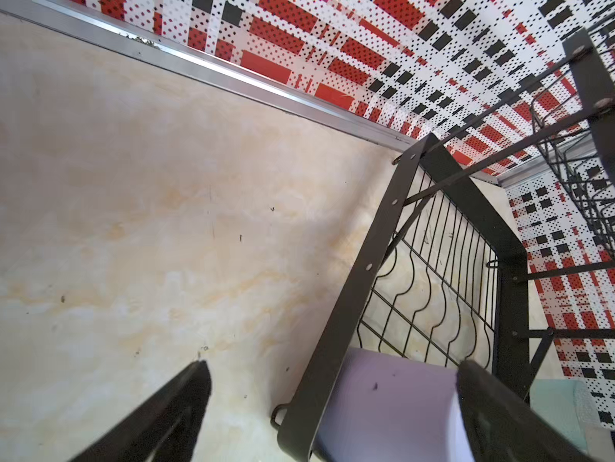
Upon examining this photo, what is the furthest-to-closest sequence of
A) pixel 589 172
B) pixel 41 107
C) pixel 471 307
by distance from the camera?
pixel 589 172, pixel 471 307, pixel 41 107

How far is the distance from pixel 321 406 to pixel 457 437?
0.086 metres

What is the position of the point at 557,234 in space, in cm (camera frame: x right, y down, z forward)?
(60.6, 0.7, 57.2)

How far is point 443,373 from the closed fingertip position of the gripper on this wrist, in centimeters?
9.1

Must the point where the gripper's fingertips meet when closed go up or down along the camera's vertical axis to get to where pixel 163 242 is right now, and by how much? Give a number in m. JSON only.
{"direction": "up", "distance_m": 0.041}

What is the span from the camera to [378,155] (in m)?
0.411

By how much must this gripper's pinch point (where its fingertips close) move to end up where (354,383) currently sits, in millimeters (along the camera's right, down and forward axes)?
(26, 51, 89)

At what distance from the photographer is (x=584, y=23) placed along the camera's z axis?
311 mm

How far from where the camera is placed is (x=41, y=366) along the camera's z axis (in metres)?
0.184

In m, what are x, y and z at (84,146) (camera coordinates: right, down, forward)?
(-0.179, -0.064, 0.229)

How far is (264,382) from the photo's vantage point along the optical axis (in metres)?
0.239

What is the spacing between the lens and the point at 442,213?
453mm

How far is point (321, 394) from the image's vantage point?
7.30 inches

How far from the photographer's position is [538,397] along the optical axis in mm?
339

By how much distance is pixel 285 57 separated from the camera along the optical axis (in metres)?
0.359

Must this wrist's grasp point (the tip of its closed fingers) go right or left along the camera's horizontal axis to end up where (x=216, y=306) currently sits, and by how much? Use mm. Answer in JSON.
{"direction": "left", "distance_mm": 87}

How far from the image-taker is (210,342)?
0.751 ft

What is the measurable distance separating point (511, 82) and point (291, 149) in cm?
39.6

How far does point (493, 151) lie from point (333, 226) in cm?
50.3

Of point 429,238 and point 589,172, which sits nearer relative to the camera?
point 429,238

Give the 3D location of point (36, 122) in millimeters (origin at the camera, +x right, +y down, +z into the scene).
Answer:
(-205, -77, 219)

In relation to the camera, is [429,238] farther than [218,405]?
Yes

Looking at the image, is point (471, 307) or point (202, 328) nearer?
point (202, 328)

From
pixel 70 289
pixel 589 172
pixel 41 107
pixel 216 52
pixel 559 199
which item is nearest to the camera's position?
pixel 70 289

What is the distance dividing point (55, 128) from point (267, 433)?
28.7 centimetres

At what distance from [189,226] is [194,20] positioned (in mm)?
232

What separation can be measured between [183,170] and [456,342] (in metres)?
0.415
